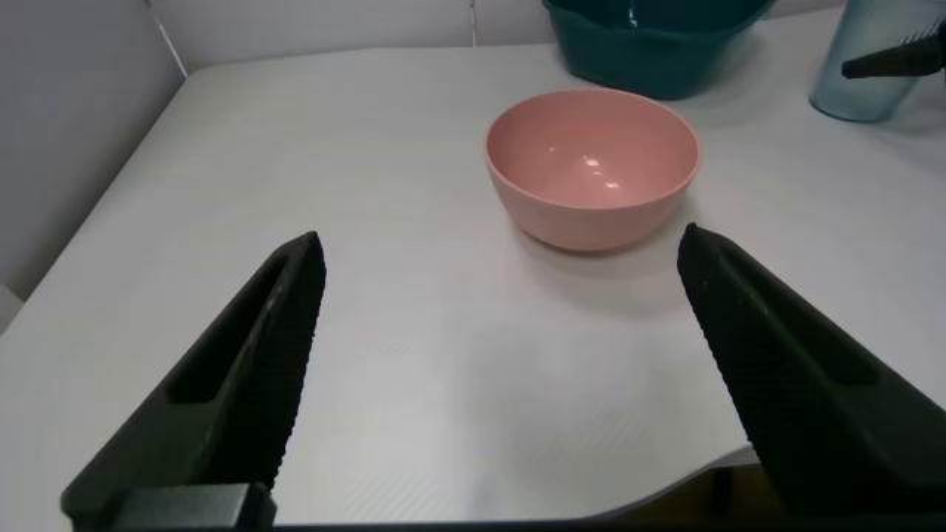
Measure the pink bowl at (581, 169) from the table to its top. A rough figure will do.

about 3 inches

